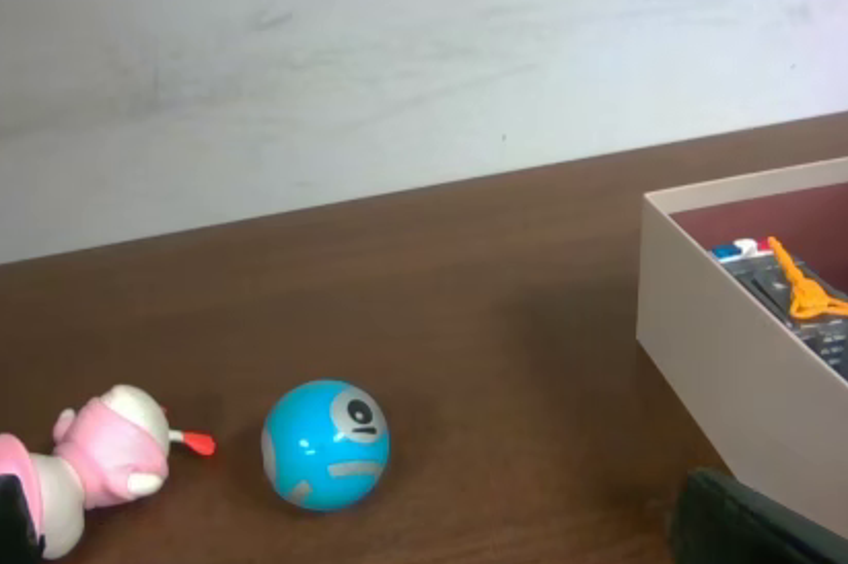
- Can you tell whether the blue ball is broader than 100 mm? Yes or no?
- No
